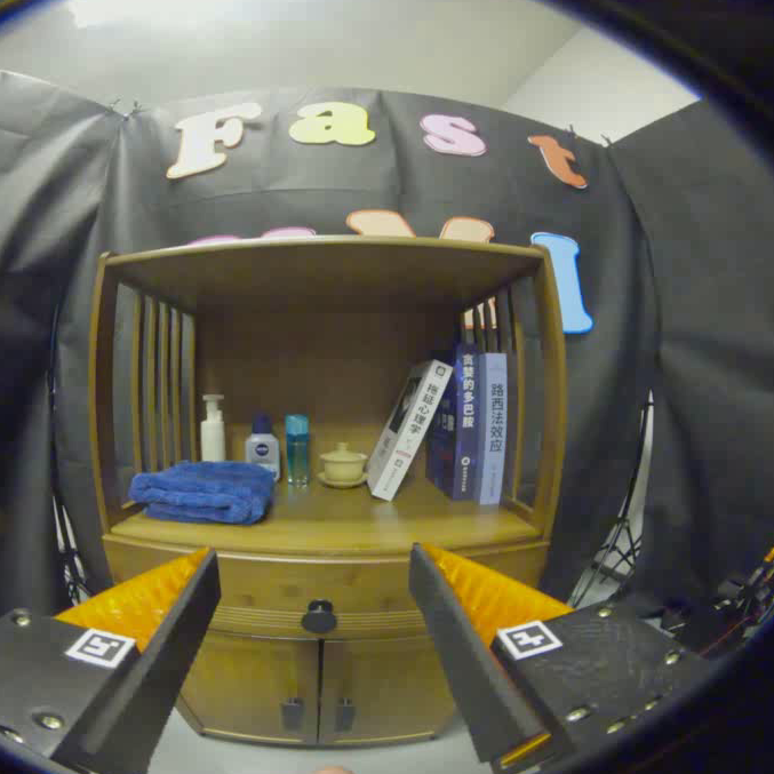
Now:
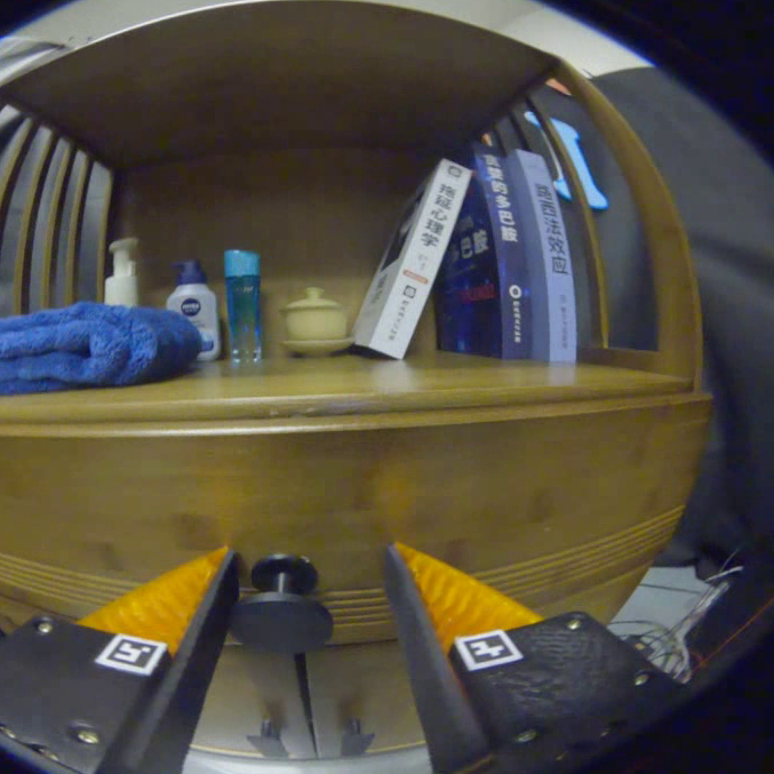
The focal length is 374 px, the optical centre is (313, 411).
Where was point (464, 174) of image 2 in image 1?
[447, 372]
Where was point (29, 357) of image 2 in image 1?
[192, 507]
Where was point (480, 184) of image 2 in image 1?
[456, 381]
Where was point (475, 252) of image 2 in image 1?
[447, 427]
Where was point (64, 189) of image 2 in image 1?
[169, 348]
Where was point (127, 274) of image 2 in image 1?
[217, 421]
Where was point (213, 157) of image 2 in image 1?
[272, 315]
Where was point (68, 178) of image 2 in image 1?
[169, 338]
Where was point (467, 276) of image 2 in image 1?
[442, 440]
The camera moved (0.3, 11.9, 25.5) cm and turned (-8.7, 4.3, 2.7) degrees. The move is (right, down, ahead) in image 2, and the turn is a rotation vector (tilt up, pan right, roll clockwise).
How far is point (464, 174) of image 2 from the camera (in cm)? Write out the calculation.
Match in image 1: (447, 372)
Lens distortion: too large to triangulate
Depth by eye ~ 28.0 cm
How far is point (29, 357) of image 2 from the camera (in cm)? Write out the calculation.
Match in image 1: (192, 507)
Lens distortion: too large to triangulate
Depth by eye ~ 18.8 cm
